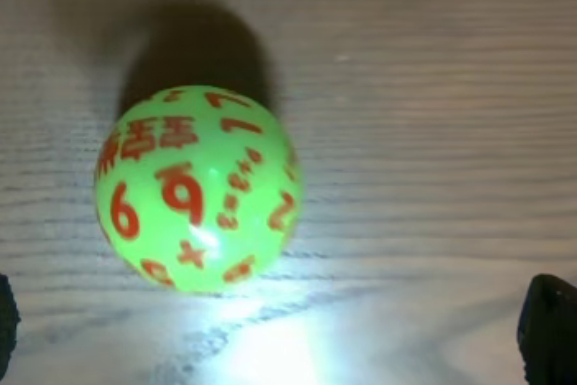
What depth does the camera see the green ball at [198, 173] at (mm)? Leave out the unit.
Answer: 145
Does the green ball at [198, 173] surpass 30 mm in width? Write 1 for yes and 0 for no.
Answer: 1
